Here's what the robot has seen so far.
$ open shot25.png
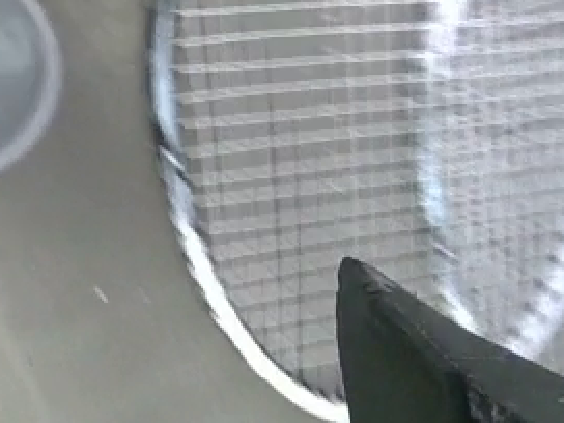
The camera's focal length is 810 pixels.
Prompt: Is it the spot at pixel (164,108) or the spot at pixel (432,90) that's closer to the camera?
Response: the spot at pixel (164,108)

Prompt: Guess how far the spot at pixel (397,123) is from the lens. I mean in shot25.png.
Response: around 12.4 inches

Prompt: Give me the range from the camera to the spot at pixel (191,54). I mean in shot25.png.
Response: around 10.6 inches

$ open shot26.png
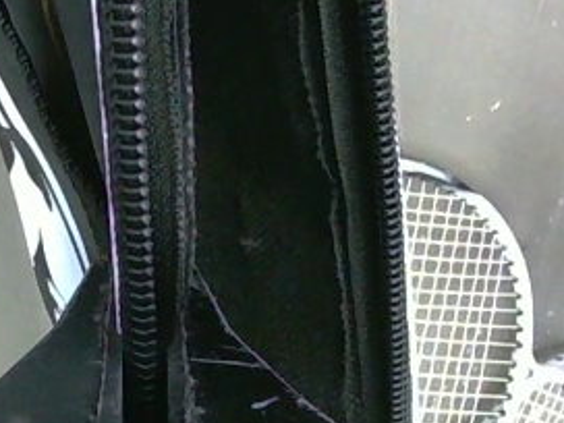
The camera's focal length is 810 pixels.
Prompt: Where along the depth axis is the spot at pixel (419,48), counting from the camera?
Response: around 15.6 inches

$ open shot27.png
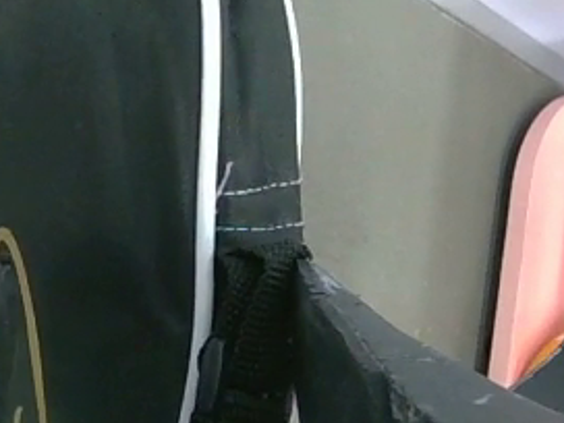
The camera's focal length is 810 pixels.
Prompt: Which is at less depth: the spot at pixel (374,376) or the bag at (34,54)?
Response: the spot at pixel (374,376)

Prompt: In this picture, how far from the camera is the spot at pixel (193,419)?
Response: around 5.3 inches

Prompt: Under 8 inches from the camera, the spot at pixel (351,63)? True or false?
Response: false

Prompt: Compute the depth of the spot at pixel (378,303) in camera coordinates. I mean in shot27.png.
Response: around 21.0 inches

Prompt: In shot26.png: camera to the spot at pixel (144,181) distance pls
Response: around 3.7 inches

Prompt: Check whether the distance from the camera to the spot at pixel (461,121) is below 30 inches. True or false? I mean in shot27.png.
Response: true

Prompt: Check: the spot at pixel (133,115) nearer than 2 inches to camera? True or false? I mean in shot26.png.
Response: false

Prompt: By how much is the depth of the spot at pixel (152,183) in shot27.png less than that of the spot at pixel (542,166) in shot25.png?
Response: 8.2 inches

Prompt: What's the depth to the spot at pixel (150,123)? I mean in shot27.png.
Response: around 5.7 inches

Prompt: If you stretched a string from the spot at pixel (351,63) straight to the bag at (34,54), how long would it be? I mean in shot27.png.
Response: around 14.3 inches

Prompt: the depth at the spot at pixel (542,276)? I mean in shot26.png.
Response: around 19.0 inches

